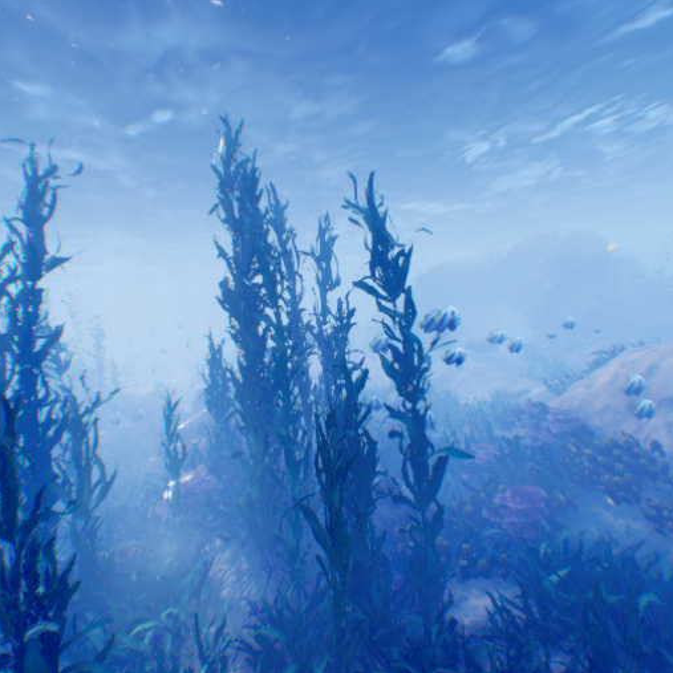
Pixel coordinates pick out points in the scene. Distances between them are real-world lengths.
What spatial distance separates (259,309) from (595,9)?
12.0 metres

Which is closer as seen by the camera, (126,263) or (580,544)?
(580,544)

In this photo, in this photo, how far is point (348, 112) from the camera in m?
15.3

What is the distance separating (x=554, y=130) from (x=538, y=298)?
1435 cm

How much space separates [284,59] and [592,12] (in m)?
8.41

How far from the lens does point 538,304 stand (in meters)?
30.6

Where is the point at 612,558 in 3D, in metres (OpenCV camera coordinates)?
(4.94, 3.94, 7.81)

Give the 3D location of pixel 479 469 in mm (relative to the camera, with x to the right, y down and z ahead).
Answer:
(4178, 3833, 12607)

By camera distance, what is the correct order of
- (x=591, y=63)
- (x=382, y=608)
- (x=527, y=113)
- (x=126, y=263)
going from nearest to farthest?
(x=382, y=608), (x=591, y=63), (x=527, y=113), (x=126, y=263)

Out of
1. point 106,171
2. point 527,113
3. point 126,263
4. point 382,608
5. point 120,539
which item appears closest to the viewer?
point 382,608

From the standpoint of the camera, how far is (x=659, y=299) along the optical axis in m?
27.2

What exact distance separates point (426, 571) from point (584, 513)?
483 cm

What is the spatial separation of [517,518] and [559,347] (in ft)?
64.8

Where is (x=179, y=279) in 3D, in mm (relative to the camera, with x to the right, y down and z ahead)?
(-23344, -8670, 62882)

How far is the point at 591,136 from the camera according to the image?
19877 millimetres

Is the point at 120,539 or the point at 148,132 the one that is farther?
the point at 148,132

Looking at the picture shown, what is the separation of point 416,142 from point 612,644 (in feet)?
59.7

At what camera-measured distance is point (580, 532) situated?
8442mm

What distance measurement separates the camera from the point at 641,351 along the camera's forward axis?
1235 centimetres

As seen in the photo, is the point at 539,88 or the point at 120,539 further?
the point at 539,88

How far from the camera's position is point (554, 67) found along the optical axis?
13447mm

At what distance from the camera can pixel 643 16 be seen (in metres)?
11.3

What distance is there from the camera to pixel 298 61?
1193 cm
